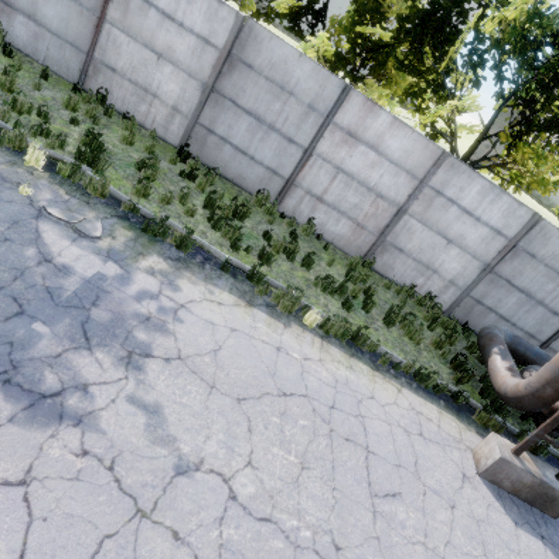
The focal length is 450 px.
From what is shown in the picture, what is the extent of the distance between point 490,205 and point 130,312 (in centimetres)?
913

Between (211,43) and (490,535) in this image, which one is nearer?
(490,535)

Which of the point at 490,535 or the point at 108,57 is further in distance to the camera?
the point at 108,57

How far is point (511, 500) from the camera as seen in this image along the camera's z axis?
25.9 ft

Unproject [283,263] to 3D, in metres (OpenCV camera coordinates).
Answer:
(0.13, -0.38, 10.22)

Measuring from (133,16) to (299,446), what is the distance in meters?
10.1

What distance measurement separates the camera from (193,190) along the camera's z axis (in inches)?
420

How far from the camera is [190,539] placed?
475 cm

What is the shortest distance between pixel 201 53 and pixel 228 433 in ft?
28.8

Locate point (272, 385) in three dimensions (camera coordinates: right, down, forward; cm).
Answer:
(-8, 160, 703)

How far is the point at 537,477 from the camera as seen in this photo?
7.73 metres

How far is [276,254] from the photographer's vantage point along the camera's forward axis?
10385mm

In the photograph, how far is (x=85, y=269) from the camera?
22.6 feet

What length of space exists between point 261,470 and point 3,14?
12.2 metres

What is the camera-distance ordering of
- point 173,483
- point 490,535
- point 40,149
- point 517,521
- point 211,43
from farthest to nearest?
1. point 211,43
2. point 40,149
3. point 517,521
4. point 490,535
5. point 173,483

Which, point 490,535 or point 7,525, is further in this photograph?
point 490,535

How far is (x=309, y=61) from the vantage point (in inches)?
411

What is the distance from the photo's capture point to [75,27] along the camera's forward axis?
11.0 metres

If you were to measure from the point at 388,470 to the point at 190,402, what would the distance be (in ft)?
10.5

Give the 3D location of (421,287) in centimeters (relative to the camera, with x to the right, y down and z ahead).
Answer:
(405, 21, 1264)

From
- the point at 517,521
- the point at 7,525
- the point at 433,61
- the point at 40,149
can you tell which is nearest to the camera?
the point at 7,525

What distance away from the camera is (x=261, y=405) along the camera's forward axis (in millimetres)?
6604

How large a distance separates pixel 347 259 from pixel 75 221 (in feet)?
23.2
